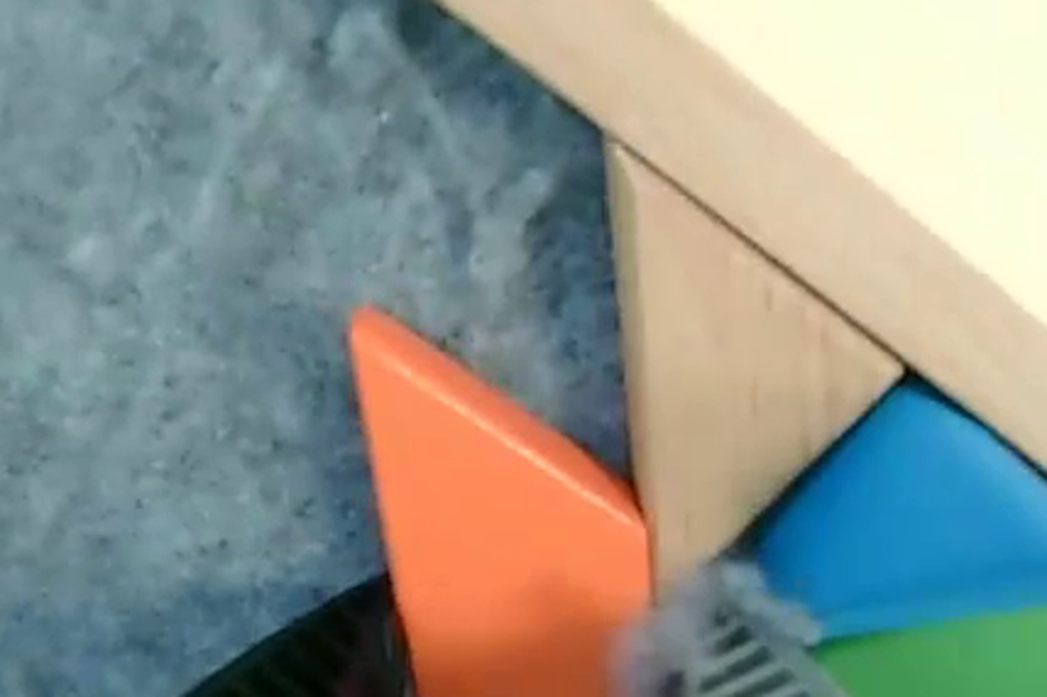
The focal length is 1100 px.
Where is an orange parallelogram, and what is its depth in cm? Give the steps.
Location: (500, 556)
Edge pixels: (398, 612), (648, 565)
Span in pixels = √((648 - 398)² + (612 - 565)²) = 254 px
True span ≈ 2.6 cm
Depth = focal length × true span / span in pixels = 1100 × 2.6 / 254 = 11.3 cm
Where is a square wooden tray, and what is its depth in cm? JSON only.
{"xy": [720, 111], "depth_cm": 8.9}
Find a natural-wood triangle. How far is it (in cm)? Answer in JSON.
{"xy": [720, 370], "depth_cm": 10.2}
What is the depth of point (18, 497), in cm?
11.4
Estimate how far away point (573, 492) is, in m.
0.11
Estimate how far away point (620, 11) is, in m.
0.09
